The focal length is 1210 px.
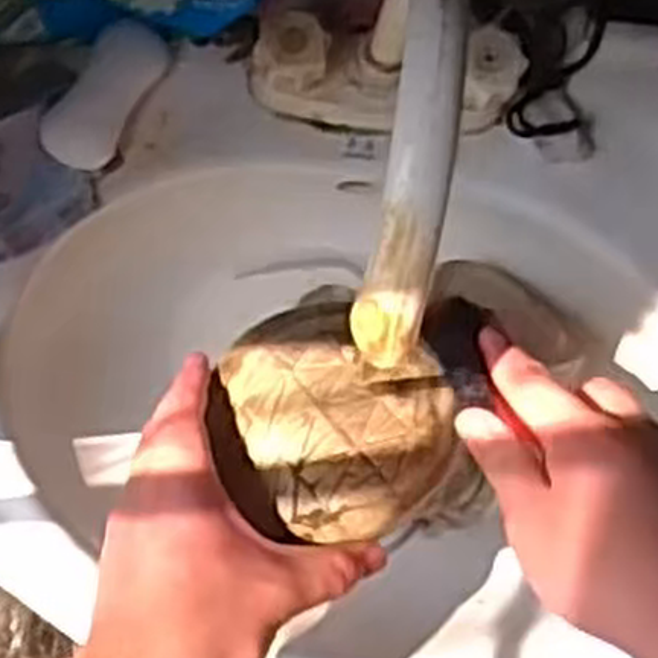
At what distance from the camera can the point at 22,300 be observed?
0.663 meters

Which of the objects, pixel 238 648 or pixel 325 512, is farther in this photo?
pixel 325 512

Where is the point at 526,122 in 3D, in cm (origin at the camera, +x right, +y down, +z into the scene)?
(10.5, -11.1, 66.4)

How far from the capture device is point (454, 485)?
0.657 metres

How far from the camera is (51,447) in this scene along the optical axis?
68.1 cm

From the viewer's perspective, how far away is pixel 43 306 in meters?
0.672

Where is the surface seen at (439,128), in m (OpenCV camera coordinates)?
(0.037, -0.069, 0.421)

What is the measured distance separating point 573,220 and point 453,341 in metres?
0.156

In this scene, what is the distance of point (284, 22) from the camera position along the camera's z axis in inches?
23.94

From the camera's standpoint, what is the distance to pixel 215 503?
48.6cm

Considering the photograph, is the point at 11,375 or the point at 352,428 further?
the point at 11,375

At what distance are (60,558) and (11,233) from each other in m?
0.181

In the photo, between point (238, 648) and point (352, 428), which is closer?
point (238, 648)

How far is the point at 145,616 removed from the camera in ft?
1.487

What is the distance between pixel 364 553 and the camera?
52.3 centimetres

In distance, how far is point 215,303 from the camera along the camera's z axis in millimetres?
755

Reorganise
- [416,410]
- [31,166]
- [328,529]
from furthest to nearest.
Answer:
[31,166] > [416,410] > [328,529]

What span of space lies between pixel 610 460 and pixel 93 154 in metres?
0.327

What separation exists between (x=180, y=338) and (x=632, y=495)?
347mm

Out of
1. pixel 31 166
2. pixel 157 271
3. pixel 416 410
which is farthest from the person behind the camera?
pixel 157 271

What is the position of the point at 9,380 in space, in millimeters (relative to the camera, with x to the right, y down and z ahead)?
(-177, 29, 657)

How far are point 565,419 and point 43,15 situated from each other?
13.68 inches

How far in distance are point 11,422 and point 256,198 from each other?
0.654 feet
